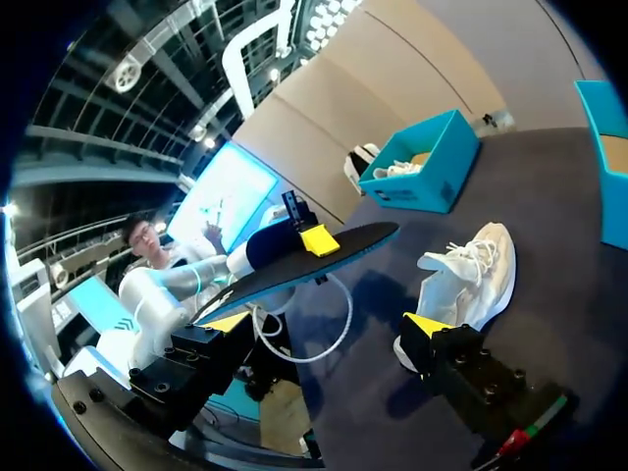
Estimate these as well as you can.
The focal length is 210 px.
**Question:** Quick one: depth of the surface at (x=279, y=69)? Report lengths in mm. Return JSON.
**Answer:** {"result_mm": 4261}

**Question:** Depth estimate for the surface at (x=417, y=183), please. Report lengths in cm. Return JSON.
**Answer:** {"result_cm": 45.9}

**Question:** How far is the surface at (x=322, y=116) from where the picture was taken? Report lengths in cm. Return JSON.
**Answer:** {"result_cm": 187.7}

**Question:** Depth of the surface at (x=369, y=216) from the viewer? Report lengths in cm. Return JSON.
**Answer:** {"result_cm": 84.6}

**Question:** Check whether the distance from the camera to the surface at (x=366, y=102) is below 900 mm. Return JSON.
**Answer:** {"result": false}

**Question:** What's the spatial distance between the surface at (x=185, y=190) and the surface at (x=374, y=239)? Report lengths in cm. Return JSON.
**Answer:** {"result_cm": 651.3}

